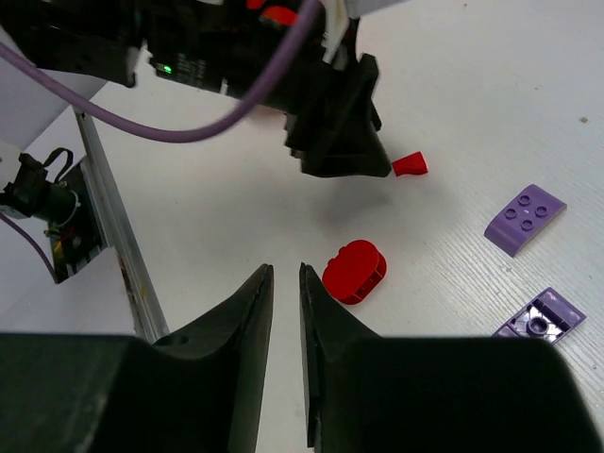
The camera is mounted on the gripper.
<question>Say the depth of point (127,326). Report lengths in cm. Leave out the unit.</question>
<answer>48.5</answer>
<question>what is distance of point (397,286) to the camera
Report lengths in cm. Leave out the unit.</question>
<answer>35.6</answer>
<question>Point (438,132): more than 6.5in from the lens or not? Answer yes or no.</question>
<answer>Yes</answer>
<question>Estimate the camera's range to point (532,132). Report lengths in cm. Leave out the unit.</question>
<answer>35.2</answer>
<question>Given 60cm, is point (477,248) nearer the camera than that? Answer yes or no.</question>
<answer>Yes</answer>
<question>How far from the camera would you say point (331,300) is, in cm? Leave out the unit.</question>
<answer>10.5</answer>
